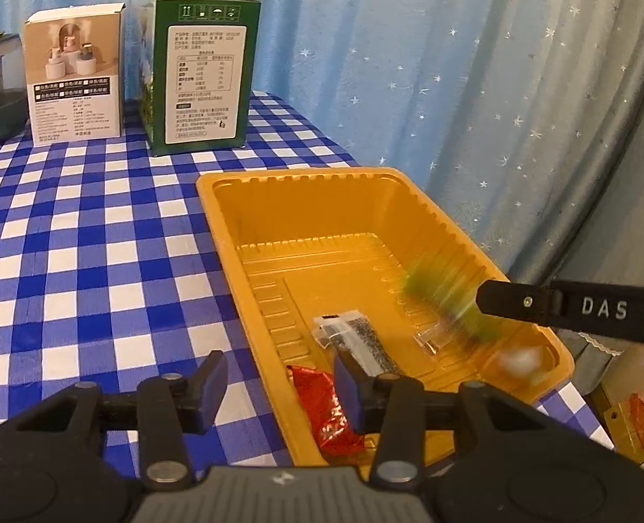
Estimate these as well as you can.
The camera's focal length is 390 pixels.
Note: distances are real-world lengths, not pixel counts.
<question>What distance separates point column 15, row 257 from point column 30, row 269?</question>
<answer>2.5 cm</answer>
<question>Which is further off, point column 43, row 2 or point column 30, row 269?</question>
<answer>point column 43, row 2</answer>
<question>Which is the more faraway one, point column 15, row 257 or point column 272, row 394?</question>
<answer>point column 15, row 257</answer>
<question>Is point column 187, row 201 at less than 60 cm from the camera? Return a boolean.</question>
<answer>true</answer>
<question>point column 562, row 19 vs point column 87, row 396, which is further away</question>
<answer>point column 562, row 19</answer>
